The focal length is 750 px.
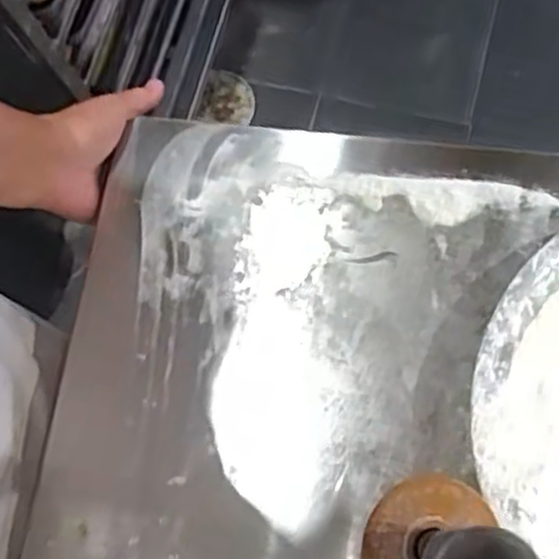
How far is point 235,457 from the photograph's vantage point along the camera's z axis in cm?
50.4

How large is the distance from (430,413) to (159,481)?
18.4 cm

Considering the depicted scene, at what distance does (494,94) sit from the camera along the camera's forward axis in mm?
1506

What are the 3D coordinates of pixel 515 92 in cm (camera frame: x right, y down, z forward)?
(48.4, -38.3, 148.8)

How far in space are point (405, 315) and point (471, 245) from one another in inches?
2.80

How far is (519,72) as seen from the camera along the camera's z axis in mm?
1489

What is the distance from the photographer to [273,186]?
0.562m

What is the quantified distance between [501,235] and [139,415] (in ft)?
0.920

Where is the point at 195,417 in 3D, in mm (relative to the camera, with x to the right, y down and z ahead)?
(-55, 93, 516)

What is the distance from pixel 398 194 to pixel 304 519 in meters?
0.237

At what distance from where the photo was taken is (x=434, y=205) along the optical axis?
1.761 feet

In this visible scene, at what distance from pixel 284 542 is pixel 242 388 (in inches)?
4.16

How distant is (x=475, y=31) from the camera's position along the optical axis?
152.2 cm

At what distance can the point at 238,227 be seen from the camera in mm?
555

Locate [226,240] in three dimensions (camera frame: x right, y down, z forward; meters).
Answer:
(-0.036, -0.027, 0.553)

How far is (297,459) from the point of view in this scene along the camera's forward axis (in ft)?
1.628

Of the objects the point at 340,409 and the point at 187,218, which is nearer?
the point at 340,409

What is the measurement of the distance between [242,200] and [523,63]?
3.720 feet

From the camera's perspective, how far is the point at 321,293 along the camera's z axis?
0.529 meters
